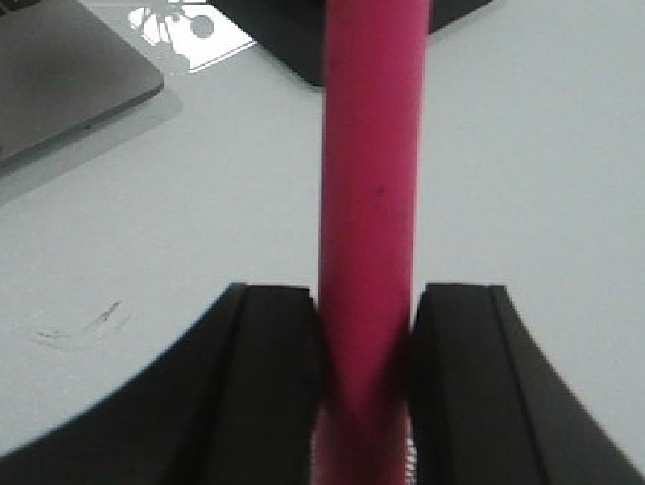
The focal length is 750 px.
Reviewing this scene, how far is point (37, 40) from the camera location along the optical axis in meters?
0.38

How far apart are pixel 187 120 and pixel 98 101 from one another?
4.2 centimetres

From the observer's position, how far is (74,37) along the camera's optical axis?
386 millimetres

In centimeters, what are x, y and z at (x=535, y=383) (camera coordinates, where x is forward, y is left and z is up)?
(9.0, -2.5, -1.7)

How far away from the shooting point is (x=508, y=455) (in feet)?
0.26

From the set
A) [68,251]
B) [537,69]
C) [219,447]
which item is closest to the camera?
[219,447]

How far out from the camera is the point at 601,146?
0.38 m

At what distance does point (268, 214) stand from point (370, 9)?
248 millimetres

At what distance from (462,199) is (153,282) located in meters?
0.14

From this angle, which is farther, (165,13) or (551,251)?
(165,13)

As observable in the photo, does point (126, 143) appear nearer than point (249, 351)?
No

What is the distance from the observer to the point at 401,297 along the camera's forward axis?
0.352 feet

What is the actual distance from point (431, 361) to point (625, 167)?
1.033 feet

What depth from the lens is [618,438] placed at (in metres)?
0.29

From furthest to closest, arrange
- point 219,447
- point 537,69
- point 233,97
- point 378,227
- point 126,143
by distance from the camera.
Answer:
point 537,69 > point 233,97 > point 126,143 > point 378,227 > point 219,447

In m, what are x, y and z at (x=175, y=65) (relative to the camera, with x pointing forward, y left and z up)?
(0.394, 0.078, 0.094)

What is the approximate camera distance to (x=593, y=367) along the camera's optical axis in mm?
303

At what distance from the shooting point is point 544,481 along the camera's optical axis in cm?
7.5

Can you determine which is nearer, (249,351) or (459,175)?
(249,351)

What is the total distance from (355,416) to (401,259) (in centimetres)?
2.5

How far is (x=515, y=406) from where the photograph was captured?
0.09 metres

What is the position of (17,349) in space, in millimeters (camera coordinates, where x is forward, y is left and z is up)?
(290, 111, -38)

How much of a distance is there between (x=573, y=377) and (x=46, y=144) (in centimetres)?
24.9
